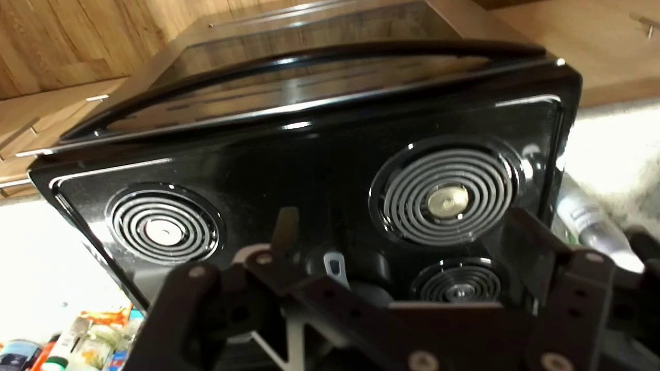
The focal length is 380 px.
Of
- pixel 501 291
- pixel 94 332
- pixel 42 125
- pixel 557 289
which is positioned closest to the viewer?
pixel 557 289

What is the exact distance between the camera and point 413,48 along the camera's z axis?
53.1 centimetres

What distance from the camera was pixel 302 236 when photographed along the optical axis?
0.627 metres

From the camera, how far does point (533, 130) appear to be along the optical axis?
512 mm

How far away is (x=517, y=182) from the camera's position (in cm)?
56.1

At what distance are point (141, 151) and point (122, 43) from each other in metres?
1.002

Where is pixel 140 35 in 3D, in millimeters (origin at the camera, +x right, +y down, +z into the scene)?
(-653, -513, 1288)

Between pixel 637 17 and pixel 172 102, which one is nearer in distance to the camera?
pixel 172 102

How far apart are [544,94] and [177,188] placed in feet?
1.709

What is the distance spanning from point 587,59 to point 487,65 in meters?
0.426

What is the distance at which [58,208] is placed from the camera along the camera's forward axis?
0.572m

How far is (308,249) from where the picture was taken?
64.5cm

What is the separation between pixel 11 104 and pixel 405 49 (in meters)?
1.409

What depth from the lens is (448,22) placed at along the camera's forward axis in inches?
28.60

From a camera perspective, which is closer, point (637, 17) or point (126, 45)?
point (637, 17)

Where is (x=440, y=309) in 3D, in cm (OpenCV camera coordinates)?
(2.7, 3.1, 9.5)

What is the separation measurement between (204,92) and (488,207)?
49.4cm

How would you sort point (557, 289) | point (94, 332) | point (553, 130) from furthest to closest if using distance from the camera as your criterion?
point (94, 332)
point (553, 130)
point (557, 289)

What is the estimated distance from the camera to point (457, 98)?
502 millimetres

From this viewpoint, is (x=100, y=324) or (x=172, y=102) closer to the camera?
(x=172, y=102)

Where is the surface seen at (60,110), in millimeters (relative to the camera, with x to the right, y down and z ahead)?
(-802, -226, 1116)

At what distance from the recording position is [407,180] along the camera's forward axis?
55.0cm

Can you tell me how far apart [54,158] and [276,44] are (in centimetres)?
47.9
